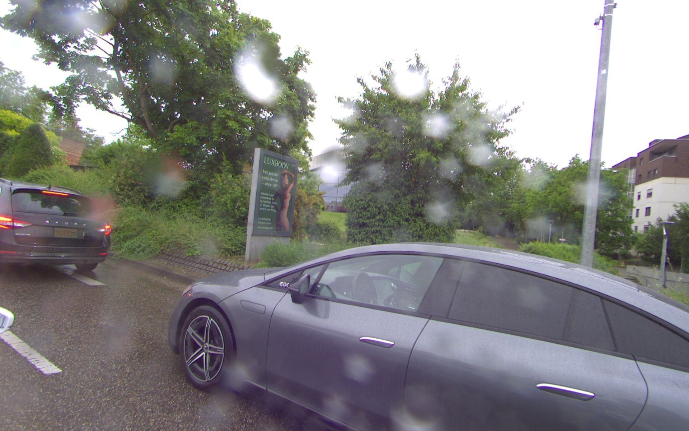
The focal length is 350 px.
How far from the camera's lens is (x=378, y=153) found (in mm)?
7555

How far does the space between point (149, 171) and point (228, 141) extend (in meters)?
2.80

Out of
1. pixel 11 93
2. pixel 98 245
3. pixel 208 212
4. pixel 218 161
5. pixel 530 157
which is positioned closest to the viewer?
pixel 98 245

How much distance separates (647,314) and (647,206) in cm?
6951

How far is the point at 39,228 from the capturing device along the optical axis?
5.42 metres

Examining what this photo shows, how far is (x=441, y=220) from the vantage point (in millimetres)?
7607

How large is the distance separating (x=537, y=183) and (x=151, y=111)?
4832 centimetres

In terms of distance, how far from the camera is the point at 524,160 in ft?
23.4

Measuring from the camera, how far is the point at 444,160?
6.88m

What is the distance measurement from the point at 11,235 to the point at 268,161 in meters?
4.69

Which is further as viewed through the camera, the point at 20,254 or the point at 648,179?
the point at 648,179

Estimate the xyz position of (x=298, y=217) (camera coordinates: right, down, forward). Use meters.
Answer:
(-1.40, -0.22, 10.40)

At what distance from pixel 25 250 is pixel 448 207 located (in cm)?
762

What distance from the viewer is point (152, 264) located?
812cm

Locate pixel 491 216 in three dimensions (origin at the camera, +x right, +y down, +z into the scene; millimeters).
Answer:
(31548, -1819, 76578)

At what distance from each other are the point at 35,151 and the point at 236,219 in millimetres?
19489

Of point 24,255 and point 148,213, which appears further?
point 148,213

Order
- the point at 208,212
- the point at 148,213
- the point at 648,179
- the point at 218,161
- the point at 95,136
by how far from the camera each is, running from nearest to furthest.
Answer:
the point at 148,213, the point at 208,212, the point at 218,161, the point at 648,179, the point at 95,136

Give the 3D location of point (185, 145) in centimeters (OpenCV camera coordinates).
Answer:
(-525, -250, 1157)

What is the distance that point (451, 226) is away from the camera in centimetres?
802

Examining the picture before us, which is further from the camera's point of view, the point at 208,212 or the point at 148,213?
the point at 208,212

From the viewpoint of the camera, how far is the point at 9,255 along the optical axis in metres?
5.17

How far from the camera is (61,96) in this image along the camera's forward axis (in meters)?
13.7
